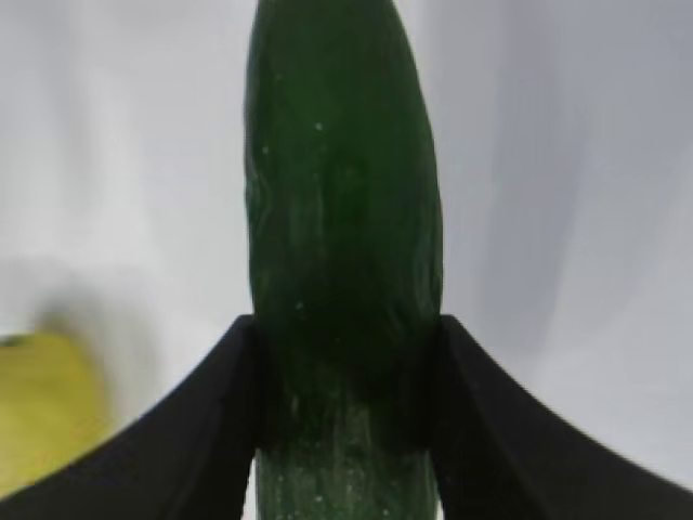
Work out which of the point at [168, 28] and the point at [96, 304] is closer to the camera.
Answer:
The point at [168, 28]
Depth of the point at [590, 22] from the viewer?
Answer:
15.8 cm
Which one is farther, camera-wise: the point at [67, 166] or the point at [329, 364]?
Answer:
The point at [67, 166]
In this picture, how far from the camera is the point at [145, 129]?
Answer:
17.2 cm
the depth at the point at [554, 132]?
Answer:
16.8 cm
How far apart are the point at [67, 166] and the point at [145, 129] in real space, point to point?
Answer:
3.0 cm
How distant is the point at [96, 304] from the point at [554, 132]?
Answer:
16.8 cm
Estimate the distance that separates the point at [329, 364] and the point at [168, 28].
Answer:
11.8 cm
